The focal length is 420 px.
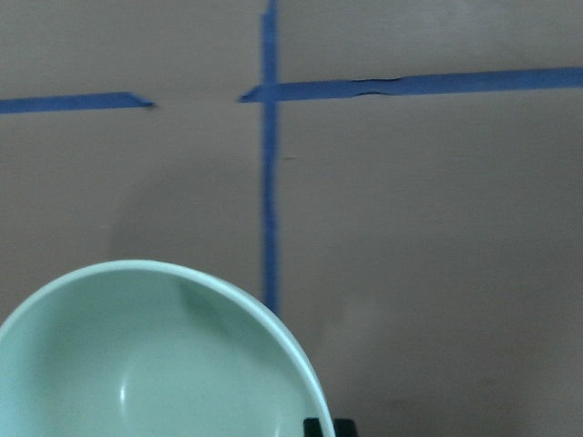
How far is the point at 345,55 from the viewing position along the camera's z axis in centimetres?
23.7

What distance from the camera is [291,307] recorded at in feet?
0.820

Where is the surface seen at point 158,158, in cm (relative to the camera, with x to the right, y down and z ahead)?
(-8.5, -3.7, 26.9)

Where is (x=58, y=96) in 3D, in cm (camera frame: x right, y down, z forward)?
(-16.0, -8.3, 28.7)

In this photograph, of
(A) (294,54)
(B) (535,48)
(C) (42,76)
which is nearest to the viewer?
(B) (535,48)

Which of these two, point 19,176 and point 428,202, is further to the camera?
point 19,176

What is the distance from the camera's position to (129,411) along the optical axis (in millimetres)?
196

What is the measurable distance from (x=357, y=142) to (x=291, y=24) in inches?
3.13

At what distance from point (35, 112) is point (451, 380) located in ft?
1.045

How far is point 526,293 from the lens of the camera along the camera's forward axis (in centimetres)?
21.9

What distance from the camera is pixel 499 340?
224 mm

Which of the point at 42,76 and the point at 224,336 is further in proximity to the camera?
the point at 42,76

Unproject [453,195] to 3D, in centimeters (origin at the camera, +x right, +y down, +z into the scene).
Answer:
(8.6, -1.2, 22.5)

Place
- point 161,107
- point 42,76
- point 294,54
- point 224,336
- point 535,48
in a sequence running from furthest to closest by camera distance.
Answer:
point 42,76 → point 161,107 → point 294,54 → point 535,48 → point 224,336

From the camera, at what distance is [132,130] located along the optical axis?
0.895 feet

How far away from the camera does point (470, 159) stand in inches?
8.71

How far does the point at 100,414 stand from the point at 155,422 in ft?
0.082

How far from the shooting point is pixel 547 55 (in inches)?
8.35

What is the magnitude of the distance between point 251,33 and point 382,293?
170mm

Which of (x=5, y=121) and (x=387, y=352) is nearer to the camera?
(x=387, y=352)

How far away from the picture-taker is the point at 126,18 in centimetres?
27.2

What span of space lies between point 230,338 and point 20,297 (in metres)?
0.204

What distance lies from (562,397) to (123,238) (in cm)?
27.0
